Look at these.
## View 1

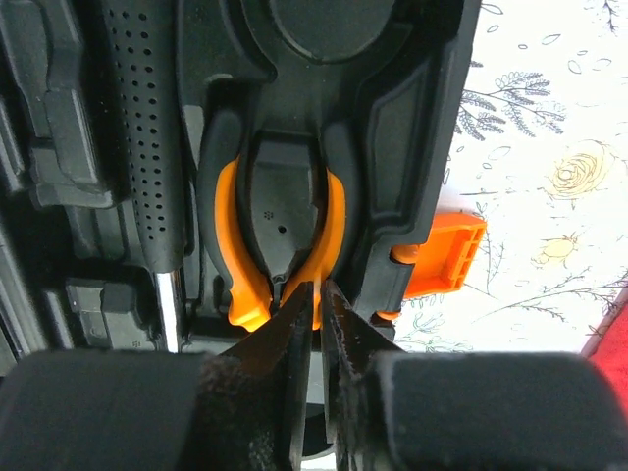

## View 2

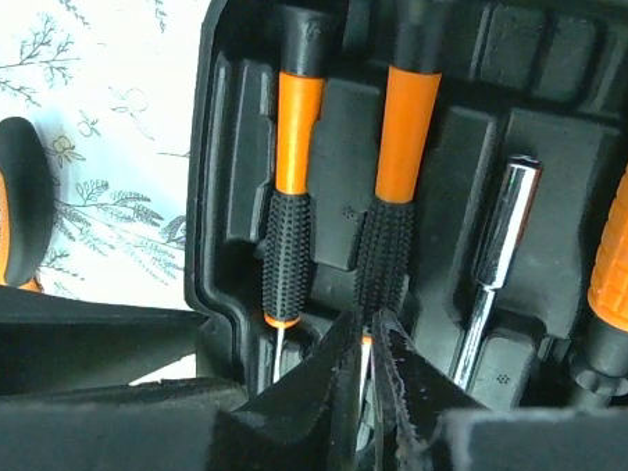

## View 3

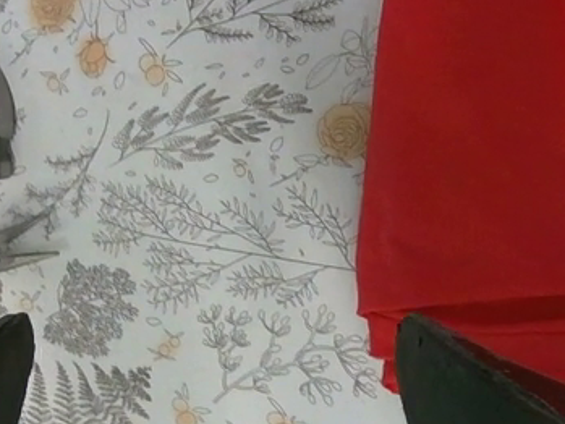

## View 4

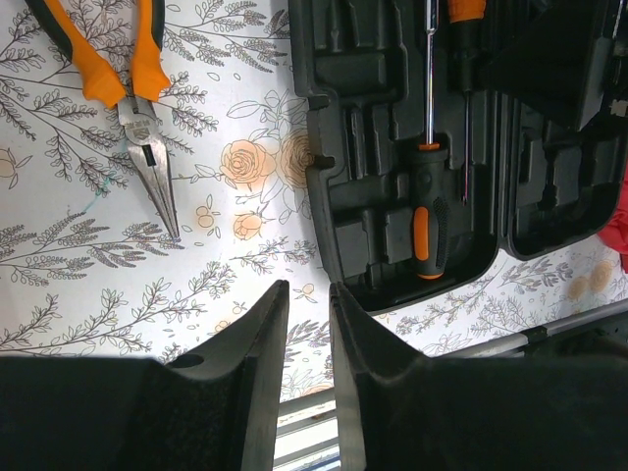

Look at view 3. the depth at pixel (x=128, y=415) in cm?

roughly 36.5 cm

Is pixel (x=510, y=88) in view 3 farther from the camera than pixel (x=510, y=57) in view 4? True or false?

true

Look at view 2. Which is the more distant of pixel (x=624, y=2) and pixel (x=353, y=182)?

pixel (x=353, y=182)

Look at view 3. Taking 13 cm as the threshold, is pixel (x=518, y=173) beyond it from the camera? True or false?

true

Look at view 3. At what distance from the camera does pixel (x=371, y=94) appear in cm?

roughly 30.2 cm

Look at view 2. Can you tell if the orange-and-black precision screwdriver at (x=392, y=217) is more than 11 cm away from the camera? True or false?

true

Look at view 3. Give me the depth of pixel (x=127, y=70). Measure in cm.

roughly 33.4 cm

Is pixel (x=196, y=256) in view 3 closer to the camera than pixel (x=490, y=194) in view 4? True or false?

false

